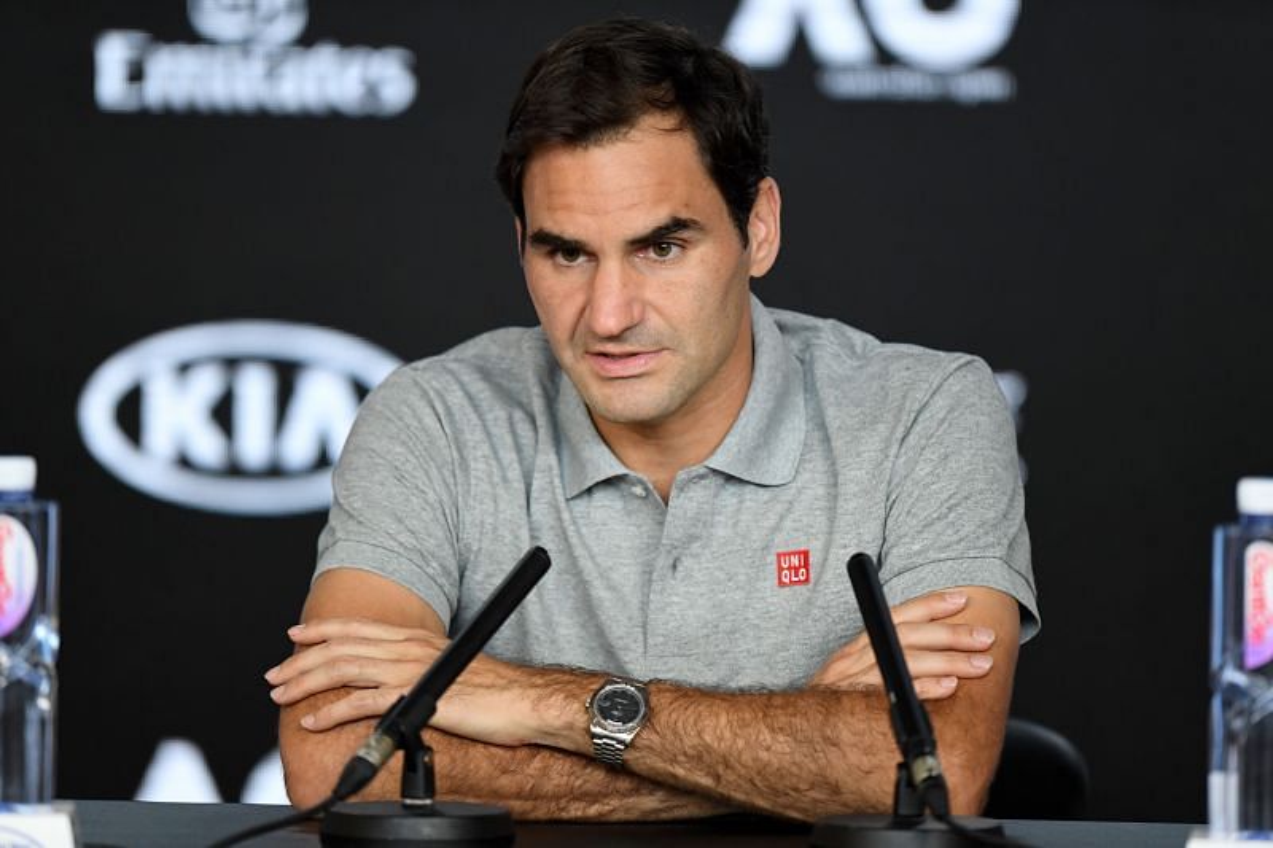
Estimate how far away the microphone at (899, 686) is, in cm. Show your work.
Edge pixels: (869, 554), (921, 819)
True size across the line of sight ≈ 15.9 cm
Apparent size = √((921 − 869)² + (819 − 554)²) = 270 px
Focal length ≈ 9510 px
Depth = focal length × true size / apparent size = 9510 × 15.9 / 270 = 560.0 cm
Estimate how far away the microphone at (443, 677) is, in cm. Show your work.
Edge pixels: (550, 555), (335, 799)
True size across the line of sight ≈ 19.3 cm
Apparent size = √((550 − 335)² + (799 − 555)²) = 325 px
Depth = focal length × true size / apparent size = 9510 × 19.3 / 325 = 564.7 cm
